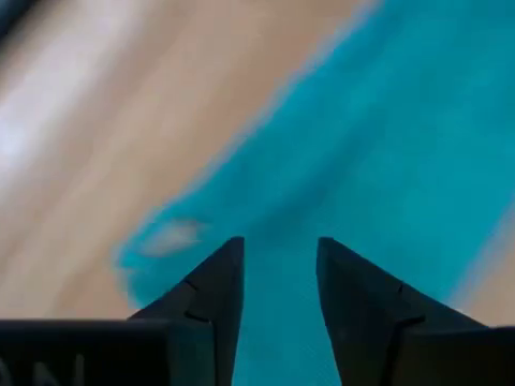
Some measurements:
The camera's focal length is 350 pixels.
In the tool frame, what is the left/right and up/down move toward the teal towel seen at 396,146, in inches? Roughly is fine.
right 3, up 1
